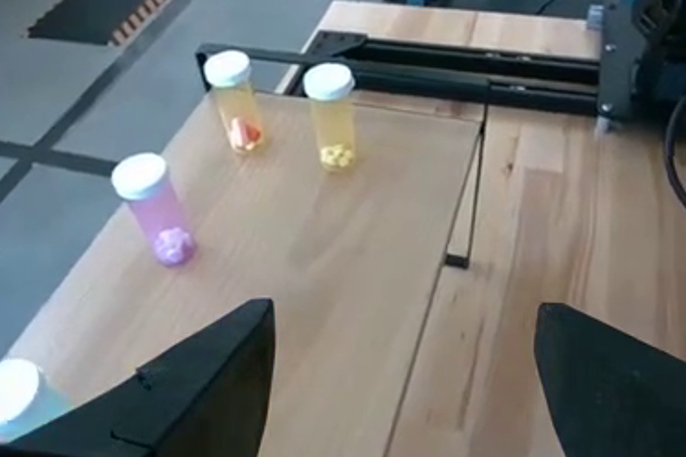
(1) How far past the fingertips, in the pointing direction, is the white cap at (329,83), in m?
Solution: around 0.242 m
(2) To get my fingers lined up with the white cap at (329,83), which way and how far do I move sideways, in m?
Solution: 0.030 m to the left
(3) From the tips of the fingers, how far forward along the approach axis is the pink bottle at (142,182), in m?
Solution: around 0.180 m
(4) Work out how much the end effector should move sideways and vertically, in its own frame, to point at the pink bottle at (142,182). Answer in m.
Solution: 0.118 m to the left; 0.022 m down
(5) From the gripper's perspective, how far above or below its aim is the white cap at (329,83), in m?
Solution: 0.018 m up
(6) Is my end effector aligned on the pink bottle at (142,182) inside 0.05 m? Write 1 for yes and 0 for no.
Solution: 0
